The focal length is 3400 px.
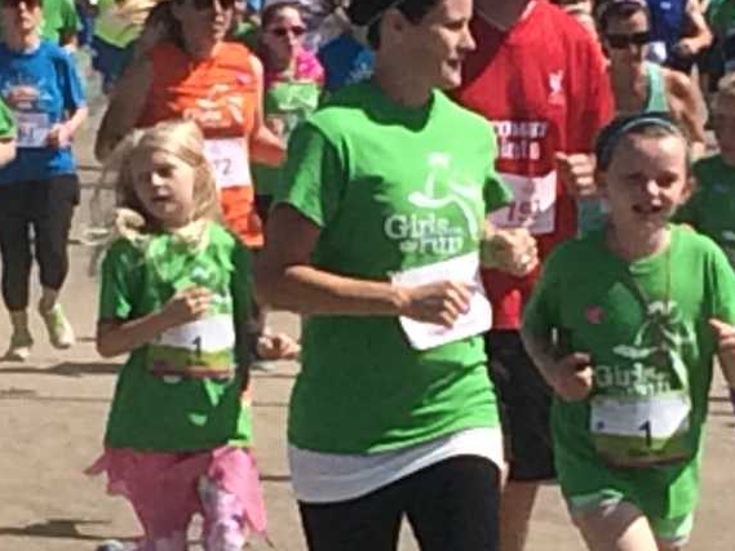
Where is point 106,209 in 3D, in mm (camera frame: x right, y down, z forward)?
(-728, -184, 9487)

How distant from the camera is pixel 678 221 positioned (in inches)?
350

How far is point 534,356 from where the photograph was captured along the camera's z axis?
24.7 feet

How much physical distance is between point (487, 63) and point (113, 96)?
3.76m

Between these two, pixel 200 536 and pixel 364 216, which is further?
pixel 200 536

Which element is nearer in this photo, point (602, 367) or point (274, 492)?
point (602, 367)

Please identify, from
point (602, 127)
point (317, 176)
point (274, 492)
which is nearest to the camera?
point (317, 176)

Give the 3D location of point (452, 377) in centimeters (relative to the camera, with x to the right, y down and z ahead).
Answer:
(17, 21, 691)

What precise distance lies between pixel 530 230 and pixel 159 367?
3.87ft

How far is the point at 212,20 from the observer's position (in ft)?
37.1

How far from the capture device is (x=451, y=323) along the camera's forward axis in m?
6.69

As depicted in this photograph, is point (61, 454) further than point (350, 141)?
Yes

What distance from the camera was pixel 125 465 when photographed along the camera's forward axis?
865 centimetres

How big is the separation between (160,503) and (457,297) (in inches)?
86.7

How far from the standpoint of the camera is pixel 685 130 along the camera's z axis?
9.70m

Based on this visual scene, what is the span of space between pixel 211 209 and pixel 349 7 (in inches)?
72.5

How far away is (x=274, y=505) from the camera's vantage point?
1179 cm

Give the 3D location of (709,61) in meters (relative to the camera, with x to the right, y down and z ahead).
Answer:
(2.11, -1.32, 20.98)

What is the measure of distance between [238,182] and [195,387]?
3332 millimetres

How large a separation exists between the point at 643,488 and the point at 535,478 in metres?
0.67

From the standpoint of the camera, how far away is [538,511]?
1171 centimetres

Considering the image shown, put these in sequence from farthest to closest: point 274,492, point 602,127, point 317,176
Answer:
1. point 274,492
2. point 602,127
3. point 317,176

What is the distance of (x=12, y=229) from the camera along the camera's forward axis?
15.2m
